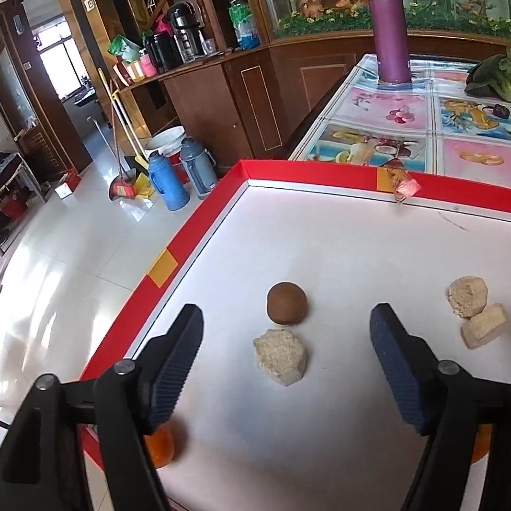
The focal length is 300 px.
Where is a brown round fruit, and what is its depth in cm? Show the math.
Pixel: (287, 302)
Edges: (283, 281), (290, 325)
Apparent size = √((290 - 283)² + (325 - 281)²) = 45 px
Real size ≈ 2.5 cm
Depth = focal length × real size / apparent size = 300 × 2.5 / 45 = 16.7 cm
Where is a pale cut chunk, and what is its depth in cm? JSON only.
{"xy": [280, 357], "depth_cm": 13.7}
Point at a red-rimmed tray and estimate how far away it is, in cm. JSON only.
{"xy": [317, 172], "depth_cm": 24.2}
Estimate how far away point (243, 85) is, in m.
1.324
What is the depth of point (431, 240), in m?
0.191
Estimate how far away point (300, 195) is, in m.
0.255
